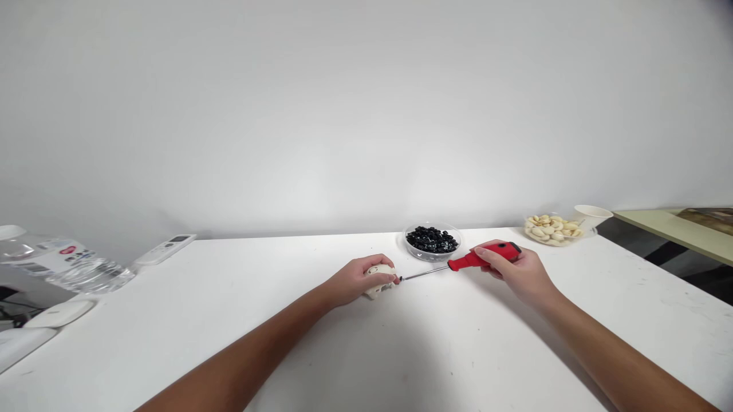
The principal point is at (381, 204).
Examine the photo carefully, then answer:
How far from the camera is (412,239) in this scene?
0.445 m

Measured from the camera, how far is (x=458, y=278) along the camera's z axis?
368 millimetres

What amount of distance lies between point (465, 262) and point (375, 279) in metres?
0.158

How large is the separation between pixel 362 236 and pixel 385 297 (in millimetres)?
211

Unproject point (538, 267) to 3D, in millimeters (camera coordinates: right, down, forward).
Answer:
(236, 126, 270)

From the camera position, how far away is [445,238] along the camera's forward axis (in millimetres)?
435

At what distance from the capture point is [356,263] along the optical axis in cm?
33.7

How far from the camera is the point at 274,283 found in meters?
0.377

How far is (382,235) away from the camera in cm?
50.2

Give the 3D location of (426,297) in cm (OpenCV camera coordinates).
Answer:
(8.4, 23.1, 33.5)

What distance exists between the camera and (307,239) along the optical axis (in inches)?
19.77

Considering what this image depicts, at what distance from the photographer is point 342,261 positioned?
0.430 metres

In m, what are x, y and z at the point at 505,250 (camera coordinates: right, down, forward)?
(0.192, 0.095, 0.278)

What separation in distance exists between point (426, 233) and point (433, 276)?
128 millimetres

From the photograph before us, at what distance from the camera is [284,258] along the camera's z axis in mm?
440
